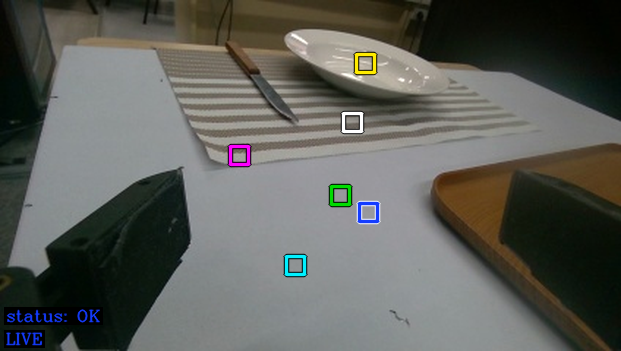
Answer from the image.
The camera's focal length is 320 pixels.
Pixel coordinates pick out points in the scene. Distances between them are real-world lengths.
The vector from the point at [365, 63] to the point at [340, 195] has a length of 296 mm.
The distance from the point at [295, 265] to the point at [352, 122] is 189 mm.
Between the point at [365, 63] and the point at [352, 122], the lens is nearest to the point at [352, 122].
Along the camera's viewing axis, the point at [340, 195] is 220 mm out.
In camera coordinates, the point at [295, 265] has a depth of 165 mm.
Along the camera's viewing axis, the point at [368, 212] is 211 mm out.
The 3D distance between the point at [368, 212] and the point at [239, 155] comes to 100 mm.
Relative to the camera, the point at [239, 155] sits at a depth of 230 mm.
